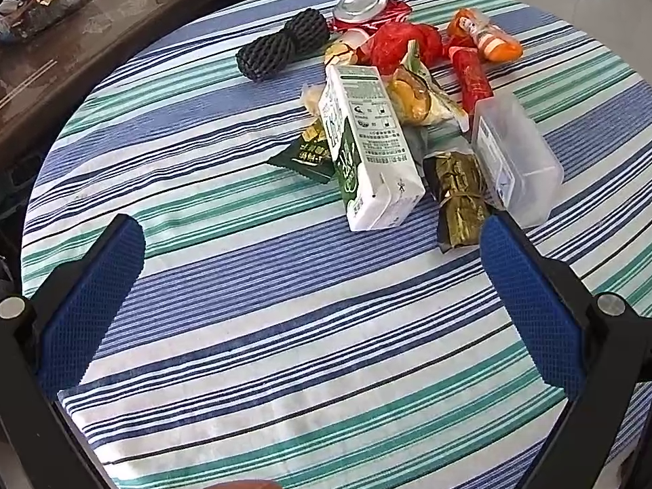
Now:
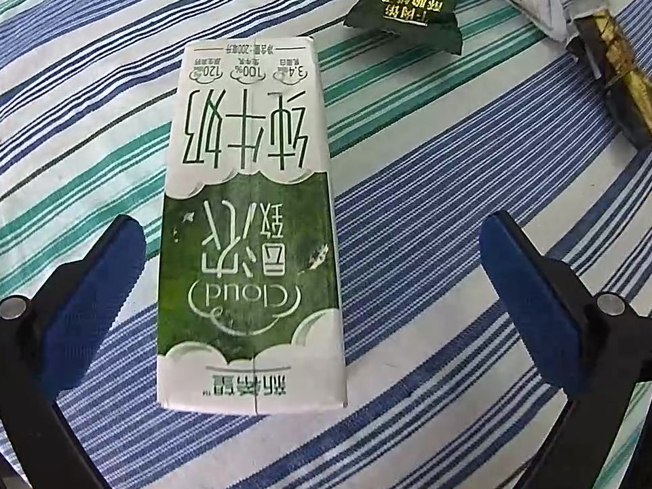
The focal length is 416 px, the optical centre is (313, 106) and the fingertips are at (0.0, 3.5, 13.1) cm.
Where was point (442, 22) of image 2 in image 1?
[330, 164]
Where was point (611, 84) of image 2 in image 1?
[441, 206]
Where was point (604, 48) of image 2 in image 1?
[439, 180]
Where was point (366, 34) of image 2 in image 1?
[283, 169]
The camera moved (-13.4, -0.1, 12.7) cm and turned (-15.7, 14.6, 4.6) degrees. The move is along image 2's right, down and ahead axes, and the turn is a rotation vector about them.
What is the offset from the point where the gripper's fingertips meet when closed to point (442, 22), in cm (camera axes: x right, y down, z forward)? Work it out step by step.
In image 1: (330, 164)
Lens distortion: small
Corrected for the turn = (330, 164) rotated by (15.7, -14.6, -4.6) degrees = (222, 52)
Parallax in x = 222 - 442 = -220 px
Pixels from centre = 222 - 313 = -91 px
Depth = (focal length × move right - pixels from centre × move ahead) / parallax = (416 × (-13.4) - (-91) × 12.7) / (-220) = (-5574.4 - (-1155.7)) / (-220) = -4418.7 / (-220) = 20.1 cm
Right of the camera ≈ 6.5 cm
Down from the camera ≈ -4.2 cm
Offset = (right, down, depth) - fingertips = (6.5, -4.2, 20.1) - (0.0, 3.5, 13.1) = (6.5, -7.7, 7.0) cm
Between the fingers? no
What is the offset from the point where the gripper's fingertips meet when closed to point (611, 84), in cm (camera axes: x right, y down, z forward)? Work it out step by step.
In image 1: (441, 206)
Lens distortion: too large to triangulate
Depth by eye ≈ 17.1 cm
Right of the camera ≈ 15.1 cm
Down from the camera ≈ -1.1 cm
Offset = (right, down, depth) - fingertips = (15.1, -1.1, 17.1) - (0.0, 3.5, 13.1) = (15.1, -4.6, 4.0) cm
Between the fingers? no
